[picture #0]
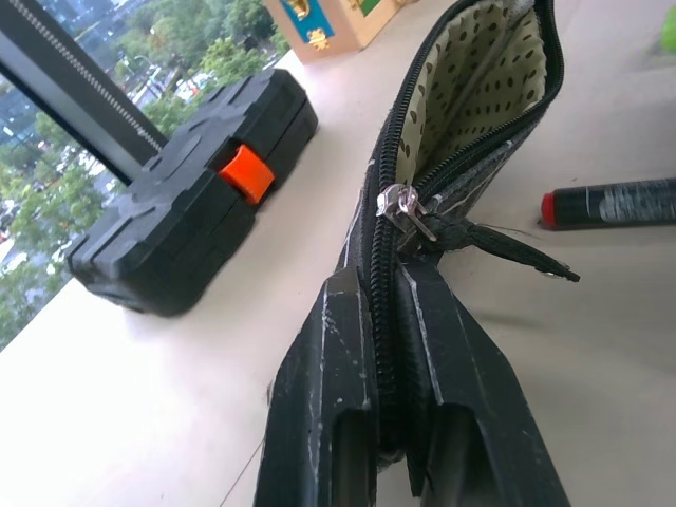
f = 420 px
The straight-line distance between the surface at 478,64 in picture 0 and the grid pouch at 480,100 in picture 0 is 1.2 cm.
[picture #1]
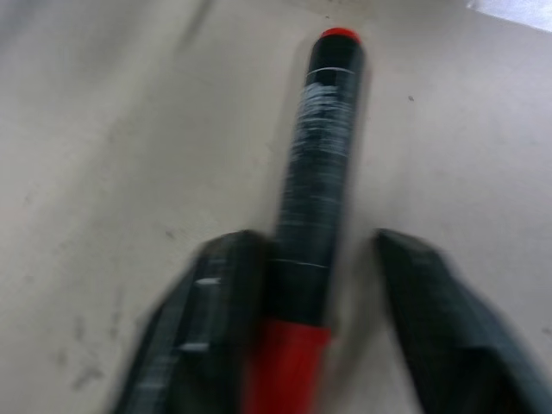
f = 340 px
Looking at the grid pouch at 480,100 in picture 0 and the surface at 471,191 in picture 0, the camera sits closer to the surface at 471,191 in picture 0.
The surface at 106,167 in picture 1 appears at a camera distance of 11.3 cm.
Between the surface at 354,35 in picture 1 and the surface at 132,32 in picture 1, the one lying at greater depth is the surface at 132,32 in picture 1.
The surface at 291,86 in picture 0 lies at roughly 35.4 cm from the camera.
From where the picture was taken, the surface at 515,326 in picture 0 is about 16.3 cm away.
